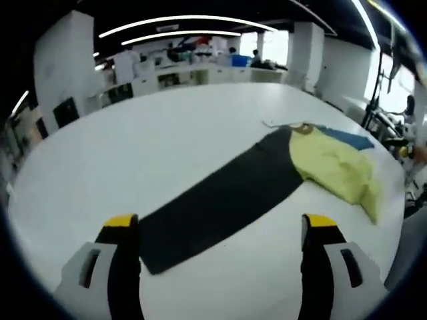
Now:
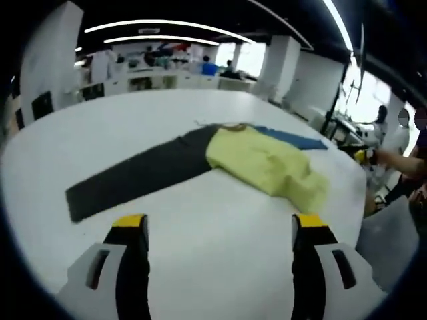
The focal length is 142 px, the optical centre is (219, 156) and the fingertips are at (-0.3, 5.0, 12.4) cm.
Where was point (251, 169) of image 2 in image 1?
[333, 177]
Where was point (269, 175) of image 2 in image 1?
[347, 184]
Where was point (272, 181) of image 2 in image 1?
[351, 190]
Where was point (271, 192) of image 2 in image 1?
[351, 201]
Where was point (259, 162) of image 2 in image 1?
[336, 169]
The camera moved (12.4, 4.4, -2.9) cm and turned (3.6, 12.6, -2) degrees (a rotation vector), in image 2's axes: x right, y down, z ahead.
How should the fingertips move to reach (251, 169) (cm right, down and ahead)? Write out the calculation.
Same point in image 1: (333, 177)
Lens distortion: too large to triangulate
Depth by eye ≈ 31.6 cm
Right of the camera ≈ 7.4 cm
Down from the camera ≈ 2.8 cm
From the fingertips = (right, down, depth) - fingertips = (7.4, 2.8, 31.6) - (-0.3, 5.0, 12.4) = (7.7, -2.2, 19.2) cm
Between the fingers? no
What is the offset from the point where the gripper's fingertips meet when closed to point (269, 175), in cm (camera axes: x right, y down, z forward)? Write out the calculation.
Same point in image 1: (347, 184)
Lens distortion: too large to triangulate
Depth by eye ≈ 30.1 cm
Right of the camera ≈ 11.2 cm
Down from the camera ≈ 4.2 cm
From the fingertips = (right, down, depth) - fingertips = (11.2, 4.2, 30.1) - (-0.3, 5.0, 12.4) = (11.5, -0.8, 17.7) cm
Between the fingers? no
